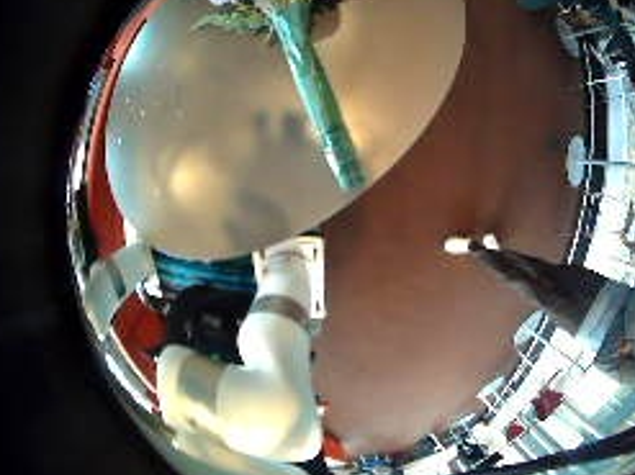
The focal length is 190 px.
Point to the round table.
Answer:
(204, 160)

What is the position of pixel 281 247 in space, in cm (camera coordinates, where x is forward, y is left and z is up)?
(40.3, 7.1, -2.0)

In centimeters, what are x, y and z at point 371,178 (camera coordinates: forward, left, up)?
(27.2, -7.5, 8.7)

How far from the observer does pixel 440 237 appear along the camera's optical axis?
3.570 ft

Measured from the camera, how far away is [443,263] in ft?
3.77

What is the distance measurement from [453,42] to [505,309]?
2284 mm

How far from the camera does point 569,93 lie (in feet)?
1.31

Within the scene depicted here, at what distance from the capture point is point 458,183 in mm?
959

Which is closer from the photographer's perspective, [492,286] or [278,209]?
[278,209]

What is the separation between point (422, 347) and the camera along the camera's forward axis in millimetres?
1429

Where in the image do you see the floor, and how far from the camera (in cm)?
(461, 173), 93.5 cm

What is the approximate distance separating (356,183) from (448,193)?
3.500 ft

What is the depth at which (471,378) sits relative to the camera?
1684 millimetres

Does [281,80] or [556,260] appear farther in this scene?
[556,260]

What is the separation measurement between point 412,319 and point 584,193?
8.396ft

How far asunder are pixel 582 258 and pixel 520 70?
7.553 ft

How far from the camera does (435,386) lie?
167.0 cm

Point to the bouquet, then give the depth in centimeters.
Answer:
[307,70], 20.0 centimeters

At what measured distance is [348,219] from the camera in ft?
3.64

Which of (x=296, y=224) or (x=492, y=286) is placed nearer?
(x=296, y=224)
